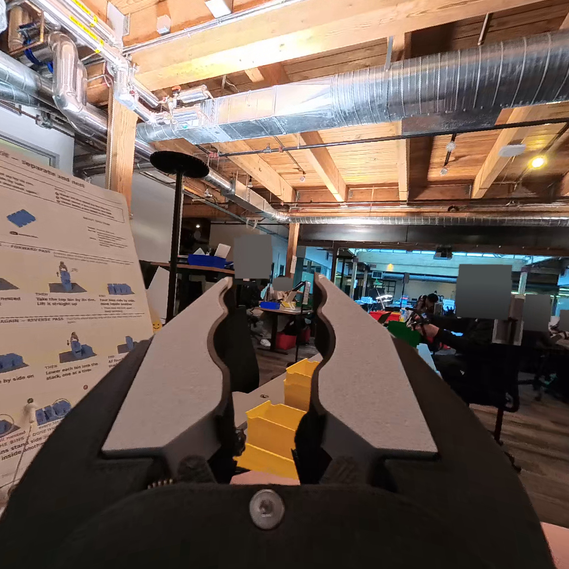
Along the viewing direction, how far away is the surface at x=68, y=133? 11.8 feet
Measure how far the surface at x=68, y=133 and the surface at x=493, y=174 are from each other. 18.8 feet
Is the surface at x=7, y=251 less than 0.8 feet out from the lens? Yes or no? No
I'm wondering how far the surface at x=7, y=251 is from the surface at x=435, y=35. 12.0 feet
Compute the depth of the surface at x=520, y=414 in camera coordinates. 10.6 feet
